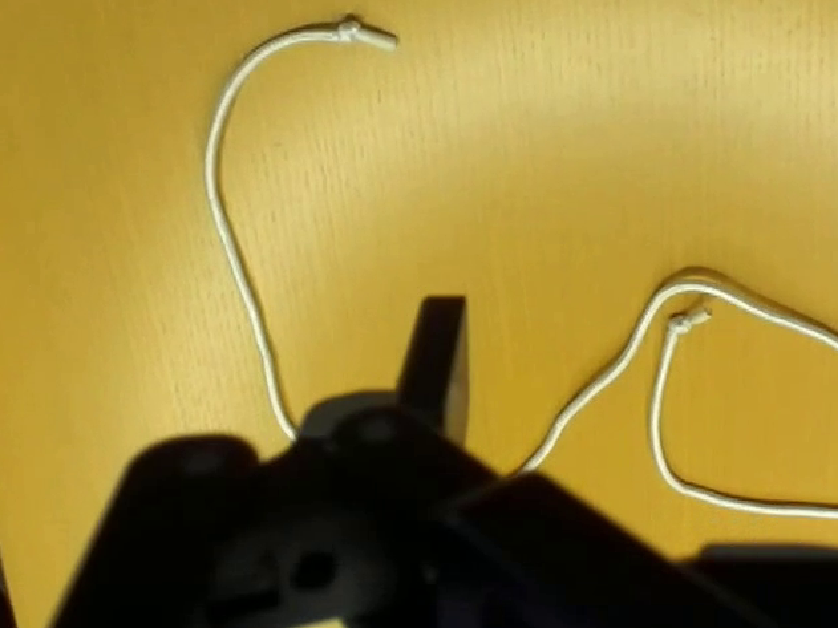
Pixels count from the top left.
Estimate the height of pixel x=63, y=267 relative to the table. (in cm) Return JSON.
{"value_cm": 0.0}
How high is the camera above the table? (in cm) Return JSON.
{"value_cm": 50.7}
